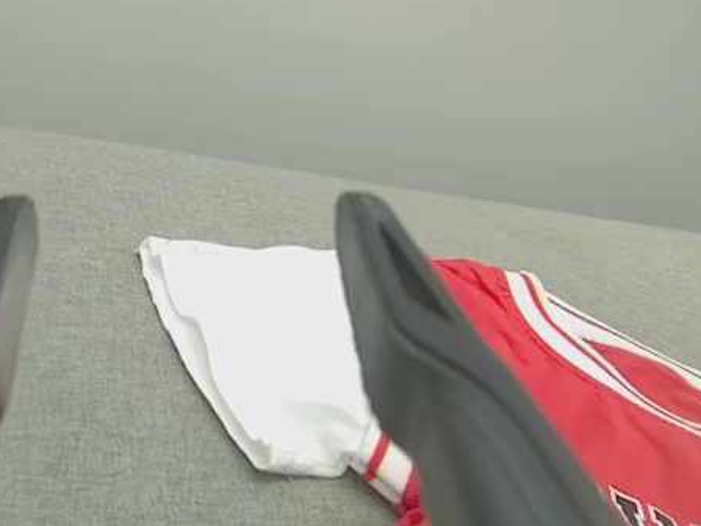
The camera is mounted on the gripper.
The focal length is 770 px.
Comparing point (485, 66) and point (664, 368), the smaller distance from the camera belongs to point (664, 368).
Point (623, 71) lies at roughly 76.8 cm from the camera.
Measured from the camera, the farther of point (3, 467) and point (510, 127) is point (510, 127).
